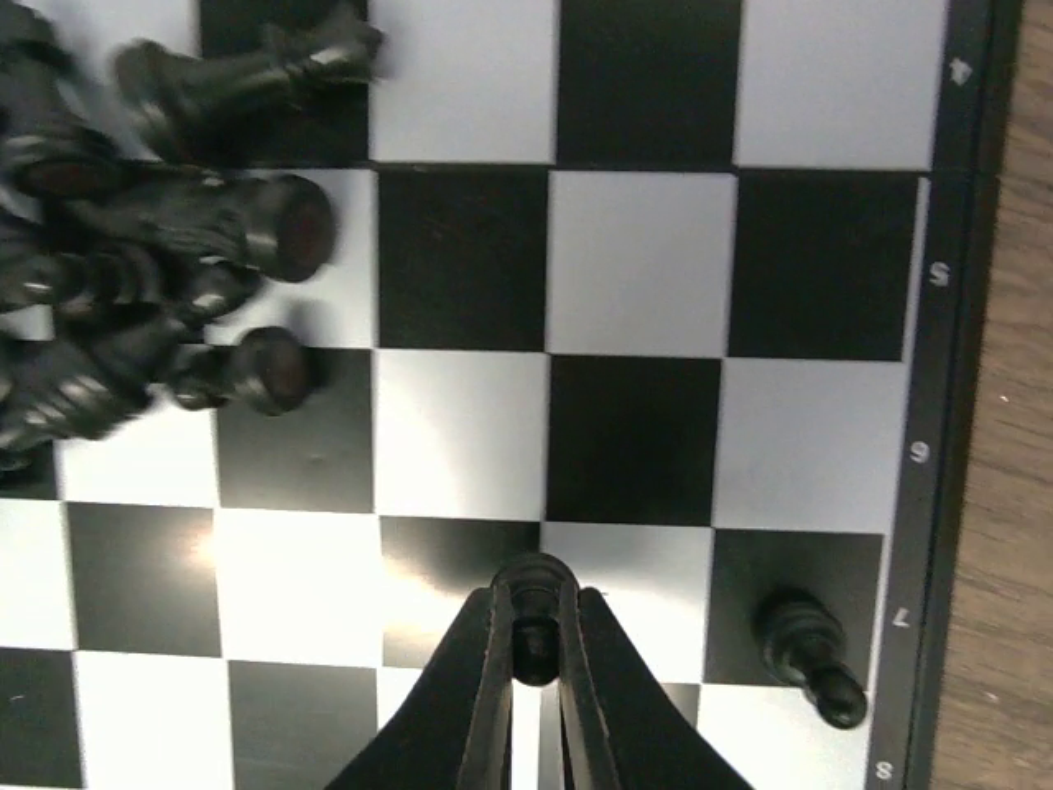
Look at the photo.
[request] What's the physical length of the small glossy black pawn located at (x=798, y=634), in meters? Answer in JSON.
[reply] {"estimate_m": 0.025}
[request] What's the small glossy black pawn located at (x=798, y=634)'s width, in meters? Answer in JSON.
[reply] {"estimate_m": 0.013}
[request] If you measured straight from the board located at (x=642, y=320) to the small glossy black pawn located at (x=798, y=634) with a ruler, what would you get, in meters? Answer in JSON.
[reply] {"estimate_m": 0.062}
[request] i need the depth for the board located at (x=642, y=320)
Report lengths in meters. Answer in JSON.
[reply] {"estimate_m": 0.114}
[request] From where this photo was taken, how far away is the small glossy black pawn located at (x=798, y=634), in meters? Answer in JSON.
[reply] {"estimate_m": 0.113}
